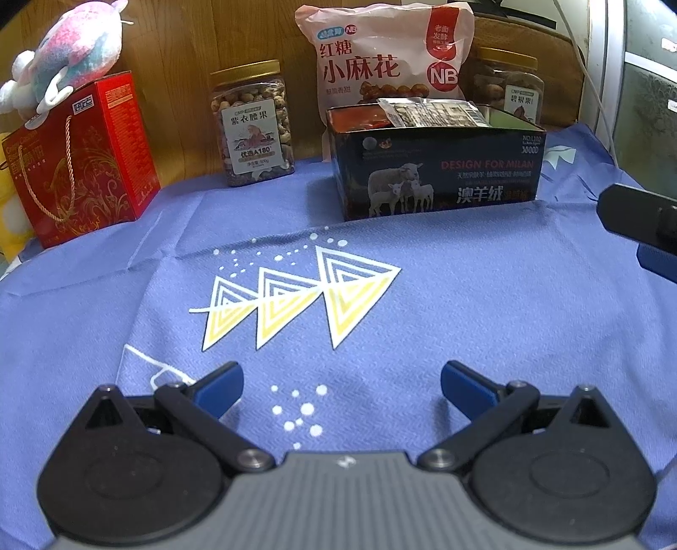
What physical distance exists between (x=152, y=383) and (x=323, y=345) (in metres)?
0.11

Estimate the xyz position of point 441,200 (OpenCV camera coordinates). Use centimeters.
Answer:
(8.5, -8.0, 26.6)

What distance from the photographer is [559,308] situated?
182 millimetres

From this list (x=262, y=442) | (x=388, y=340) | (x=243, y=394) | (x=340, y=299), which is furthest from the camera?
(x=340, y=299)

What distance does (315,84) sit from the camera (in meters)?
0.38

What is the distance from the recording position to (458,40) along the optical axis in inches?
12.08

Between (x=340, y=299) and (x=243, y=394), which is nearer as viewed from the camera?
(x=243, y=394)

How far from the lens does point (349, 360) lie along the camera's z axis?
171 mm

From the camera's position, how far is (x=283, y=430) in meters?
0.14

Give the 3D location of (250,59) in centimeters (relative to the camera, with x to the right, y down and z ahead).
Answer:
(-13.4, -32.2, 34.0)

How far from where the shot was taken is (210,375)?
0.11 m

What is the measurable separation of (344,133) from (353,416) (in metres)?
0.20

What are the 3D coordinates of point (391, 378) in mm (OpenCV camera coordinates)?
(24, 47, 161)

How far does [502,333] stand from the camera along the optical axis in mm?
175

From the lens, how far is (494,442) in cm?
6.5

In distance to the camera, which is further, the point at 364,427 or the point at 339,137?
the point at 339,137

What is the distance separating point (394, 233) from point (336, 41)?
0.28m

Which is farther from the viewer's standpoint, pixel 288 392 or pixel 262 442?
pixel 288 392

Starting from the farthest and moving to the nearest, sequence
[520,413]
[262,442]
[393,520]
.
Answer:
[262,442]
[520,413]
[393,520]

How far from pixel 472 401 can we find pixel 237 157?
1.188 ft

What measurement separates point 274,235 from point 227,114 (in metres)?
0.19

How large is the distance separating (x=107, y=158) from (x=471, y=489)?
429 millimetres

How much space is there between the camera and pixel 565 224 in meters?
0.25
